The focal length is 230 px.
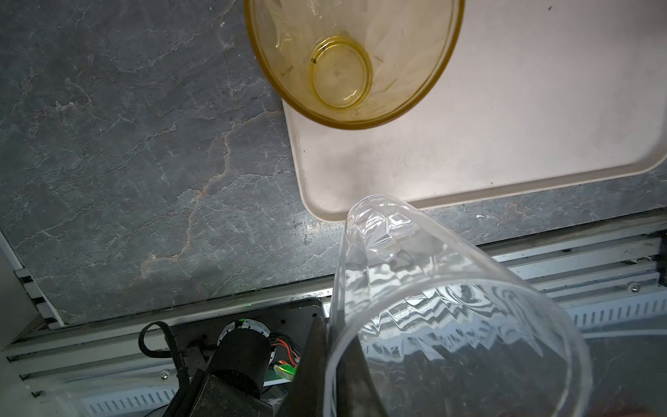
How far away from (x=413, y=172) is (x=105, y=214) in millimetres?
340

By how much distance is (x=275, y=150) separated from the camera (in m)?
0.242

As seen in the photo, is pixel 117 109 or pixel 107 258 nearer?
pixel 117 109

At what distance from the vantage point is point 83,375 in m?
0.312

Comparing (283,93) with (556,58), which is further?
(556,58)

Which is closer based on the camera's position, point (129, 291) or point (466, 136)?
point (466, 136)

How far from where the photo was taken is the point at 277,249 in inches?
10.68

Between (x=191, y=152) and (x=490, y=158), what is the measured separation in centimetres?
31.1

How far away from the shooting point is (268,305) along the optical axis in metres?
0.288

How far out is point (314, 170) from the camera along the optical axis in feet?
0.802

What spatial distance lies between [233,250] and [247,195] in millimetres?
65

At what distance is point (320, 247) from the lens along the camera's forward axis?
0.889 feet

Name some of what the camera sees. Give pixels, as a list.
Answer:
- clear tumbler (433,307)

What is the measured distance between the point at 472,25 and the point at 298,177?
8.18 inches

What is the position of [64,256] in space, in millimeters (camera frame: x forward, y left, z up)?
(271, 313, -65)

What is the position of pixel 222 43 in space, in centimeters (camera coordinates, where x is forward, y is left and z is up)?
(21.6, 10.3, 13.4)

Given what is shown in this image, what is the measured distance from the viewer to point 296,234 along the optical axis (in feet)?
0.873

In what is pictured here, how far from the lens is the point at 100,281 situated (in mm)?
279
